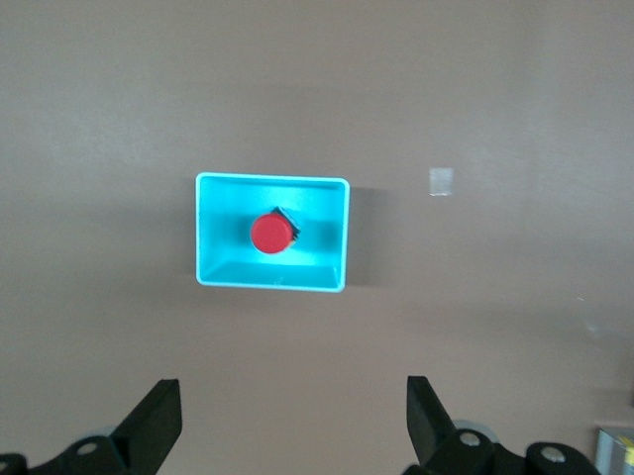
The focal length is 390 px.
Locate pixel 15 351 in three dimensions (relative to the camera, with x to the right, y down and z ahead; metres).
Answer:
(-0.376, 0.136, 0.470)

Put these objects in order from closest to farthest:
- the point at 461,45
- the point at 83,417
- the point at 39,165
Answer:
1. the point at 461,45
2. the point at 39,165
3. the point at 83,417

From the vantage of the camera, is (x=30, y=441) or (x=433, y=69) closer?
(x=433, y=69)

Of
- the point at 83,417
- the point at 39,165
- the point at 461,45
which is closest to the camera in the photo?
the point at 461,45

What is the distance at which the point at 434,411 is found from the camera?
0.12 metres

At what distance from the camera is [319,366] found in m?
0.46

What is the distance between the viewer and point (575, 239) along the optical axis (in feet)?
1.39

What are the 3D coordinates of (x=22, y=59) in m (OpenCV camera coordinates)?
(-0.325, -0.199, 0.417)

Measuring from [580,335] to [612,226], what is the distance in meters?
0.13

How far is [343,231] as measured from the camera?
361 mm

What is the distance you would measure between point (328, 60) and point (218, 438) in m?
0.47

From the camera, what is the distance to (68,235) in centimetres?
44.5

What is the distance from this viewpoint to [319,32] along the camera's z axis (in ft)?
1.31

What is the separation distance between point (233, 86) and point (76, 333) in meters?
0.35

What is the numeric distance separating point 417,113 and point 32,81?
1.390 feet

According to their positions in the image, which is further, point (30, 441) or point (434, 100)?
point (30, 441)

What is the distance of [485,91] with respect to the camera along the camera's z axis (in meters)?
0.40

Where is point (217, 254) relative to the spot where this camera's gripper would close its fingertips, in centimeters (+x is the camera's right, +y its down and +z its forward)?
(-10.0, -4.8, 24.7)

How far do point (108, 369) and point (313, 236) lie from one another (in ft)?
1.00

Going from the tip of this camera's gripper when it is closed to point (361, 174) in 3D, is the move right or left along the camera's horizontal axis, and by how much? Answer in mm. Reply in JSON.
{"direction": "right", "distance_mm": 55}

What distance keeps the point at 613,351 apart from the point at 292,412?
1.257ft

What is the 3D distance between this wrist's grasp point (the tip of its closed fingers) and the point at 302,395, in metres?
0.32

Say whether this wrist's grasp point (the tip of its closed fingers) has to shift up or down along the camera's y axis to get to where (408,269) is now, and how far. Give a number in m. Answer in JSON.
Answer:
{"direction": "up", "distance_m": 0.031}

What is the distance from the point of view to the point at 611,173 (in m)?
0.41

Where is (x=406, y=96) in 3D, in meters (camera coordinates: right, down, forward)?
(0.092, -0.155, 0.407)

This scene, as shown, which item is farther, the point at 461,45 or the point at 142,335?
the point at 142,335

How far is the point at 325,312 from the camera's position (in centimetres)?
44.7
